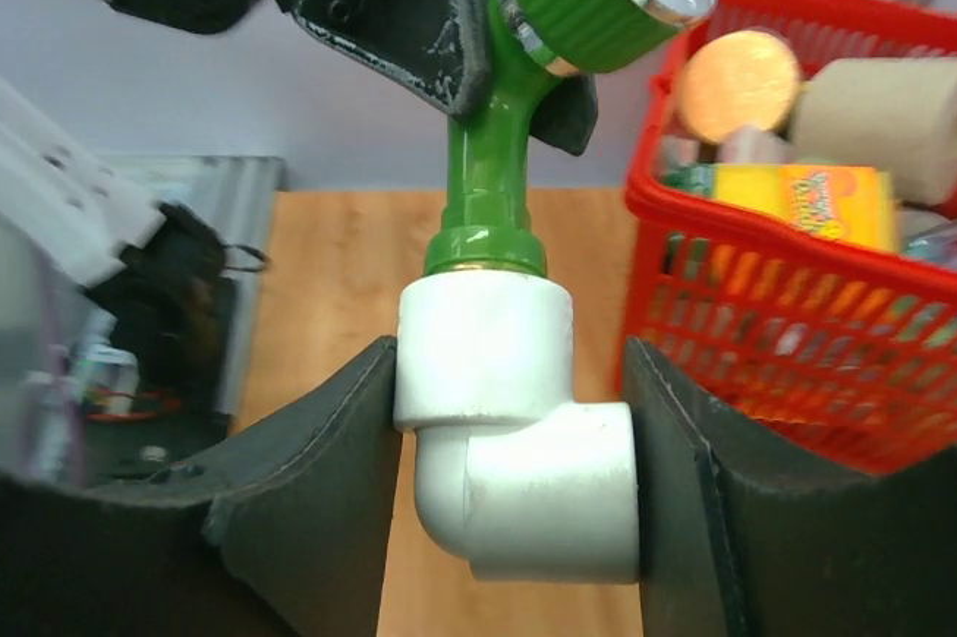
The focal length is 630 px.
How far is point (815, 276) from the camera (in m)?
0.377
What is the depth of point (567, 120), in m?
0.153
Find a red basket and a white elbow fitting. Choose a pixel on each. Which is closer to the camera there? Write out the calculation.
Red basket: at (871, 394), depth ≈ 44.3 cm
White elbow fitting: at (526, 457), depth ≈ 11.6 cm
Comparison: 11.6 < 44.3
Closer to the camera: white elbow fitting
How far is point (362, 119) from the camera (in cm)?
71.6
